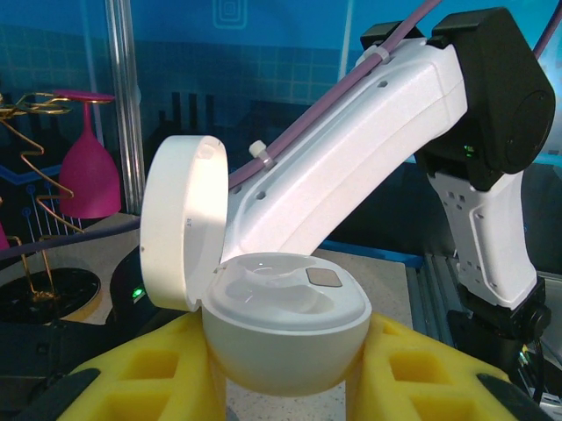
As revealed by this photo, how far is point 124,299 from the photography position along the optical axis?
0.177 metres

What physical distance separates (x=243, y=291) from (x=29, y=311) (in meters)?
0.542

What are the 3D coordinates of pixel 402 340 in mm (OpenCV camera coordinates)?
(26, 28, 73)

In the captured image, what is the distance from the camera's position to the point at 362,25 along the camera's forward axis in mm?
643

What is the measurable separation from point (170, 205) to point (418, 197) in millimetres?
724

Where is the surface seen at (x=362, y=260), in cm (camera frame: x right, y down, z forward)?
(16.9, 10.4, 71.0)

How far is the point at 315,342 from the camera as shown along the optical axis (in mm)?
63

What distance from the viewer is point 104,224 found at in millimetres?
799

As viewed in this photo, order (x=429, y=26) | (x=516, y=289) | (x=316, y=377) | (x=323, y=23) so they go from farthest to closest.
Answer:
(x=323, y=23) > (x=429, y=26) > (x=516, y=289) > (x=316, y=377)

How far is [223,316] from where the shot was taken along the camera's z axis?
0.069 m

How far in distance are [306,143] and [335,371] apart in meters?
0.140

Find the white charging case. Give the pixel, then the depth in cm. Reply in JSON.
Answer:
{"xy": [285, 329], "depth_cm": 6.4}

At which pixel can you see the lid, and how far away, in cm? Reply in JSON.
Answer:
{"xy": [180, 224], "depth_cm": 6.5}

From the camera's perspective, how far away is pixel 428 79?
193 millimetres

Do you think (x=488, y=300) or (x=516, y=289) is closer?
(x=516, y=289)

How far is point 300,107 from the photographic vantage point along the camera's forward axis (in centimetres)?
72.5

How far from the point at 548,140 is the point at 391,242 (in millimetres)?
350

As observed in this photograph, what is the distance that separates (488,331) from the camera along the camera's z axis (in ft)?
1.395

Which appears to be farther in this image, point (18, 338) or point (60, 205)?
point (60, 205)
